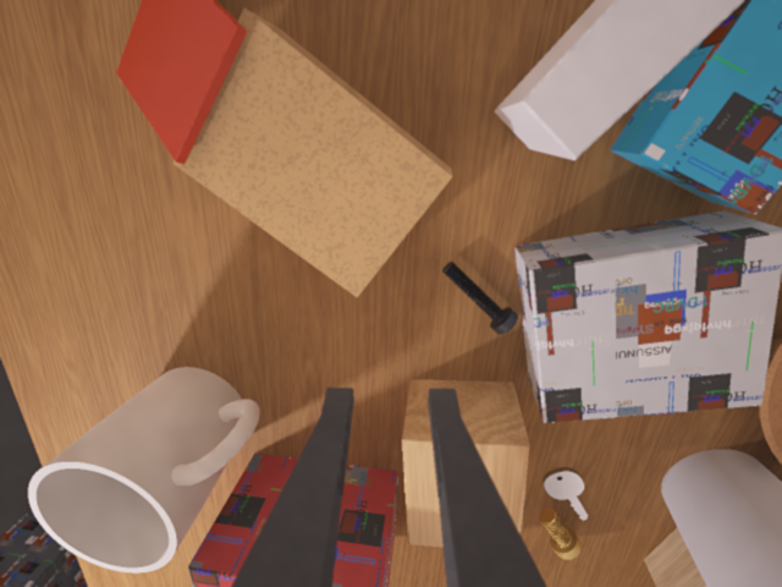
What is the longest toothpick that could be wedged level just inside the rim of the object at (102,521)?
7.0 centimetres.
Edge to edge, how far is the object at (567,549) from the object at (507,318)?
14.0 centimetres.
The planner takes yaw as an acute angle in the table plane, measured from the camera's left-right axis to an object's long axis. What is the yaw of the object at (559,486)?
58 degrees.
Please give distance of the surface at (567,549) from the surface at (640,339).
17.3 centimetres.
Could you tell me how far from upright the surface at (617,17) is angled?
90 degrees.
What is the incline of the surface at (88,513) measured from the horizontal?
88 degrees.
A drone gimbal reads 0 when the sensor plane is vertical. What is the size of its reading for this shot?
66 degrees.
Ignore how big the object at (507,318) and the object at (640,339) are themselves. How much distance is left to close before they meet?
0.3 centimetres.
